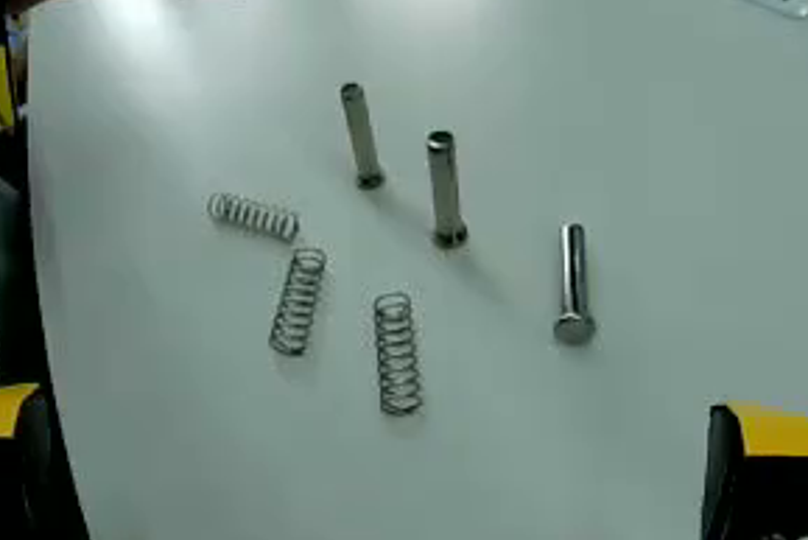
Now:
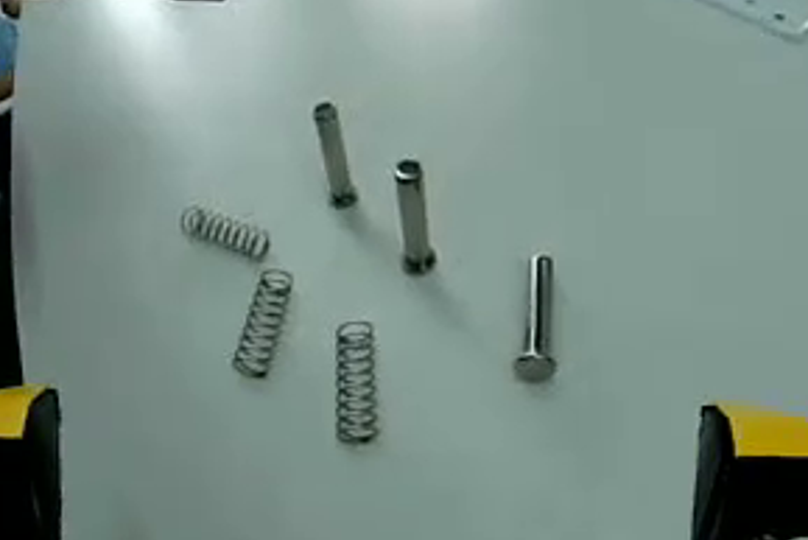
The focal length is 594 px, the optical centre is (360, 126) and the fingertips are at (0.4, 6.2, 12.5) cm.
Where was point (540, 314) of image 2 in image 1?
[575, 280]
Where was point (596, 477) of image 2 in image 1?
[640, 435]
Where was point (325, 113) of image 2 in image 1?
[352, 92]
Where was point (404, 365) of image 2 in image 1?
[441, 336]
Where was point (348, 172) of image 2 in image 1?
[375, 152]
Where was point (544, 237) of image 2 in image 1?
[572, 208]
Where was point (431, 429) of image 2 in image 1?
[471, 397]
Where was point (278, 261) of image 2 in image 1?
[308, 241]
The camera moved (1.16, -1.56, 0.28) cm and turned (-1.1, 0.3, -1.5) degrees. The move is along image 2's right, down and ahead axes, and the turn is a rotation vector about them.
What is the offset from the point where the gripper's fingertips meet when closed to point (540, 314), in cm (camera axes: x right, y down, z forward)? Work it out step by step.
Match in image 1: (575, 280)
Lens distortion: large, but it has little effect on this depth
With the camera's turn undone = (575, 280) rotated by (1.1, -0.3, 1.5) degrees = (567, 273)
Parallax in y = 273 − 314 = -41 px
Pixels from centre = 273 − 126 = 147 px
Depth = (focal length × move down − pixels from centre × move ahead) ÷ parallax = (594 × (-1.56) − 147 × 0.28) ÷ (-41) = (-926.64 − 41.16) ÷ (-41) = -967.8 ÷ (-41) = 23.6 cm
Right of the camera ≈ 7.7 cm
Down from the camera ≈ 8.0 cm
From the fingertips = (right, down, depth) − fingertips = (7.7, 8.0, 23.6) − (0.4, 6.2, 12.5) = (7.3, 1.8, 11.1) cm
If I closed now, would that point be between the fingertips? no
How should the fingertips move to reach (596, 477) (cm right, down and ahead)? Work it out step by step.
Match in image 1: (640, 435)
Lens distortion: too large to triangulate
Depth ≈ 17.4 cm
Right of the camera ≈ 8.5 cm
Down from the camera ≈ 12.6 cm
From the fingertips = (right, down, depth) − fingertips = (8.5, 12.6, 17.4) − (0.4, 6.2, 12.5) = (8.1, 6.4, 4.9) cm
If I closed now, would that point be between the fingertips? no
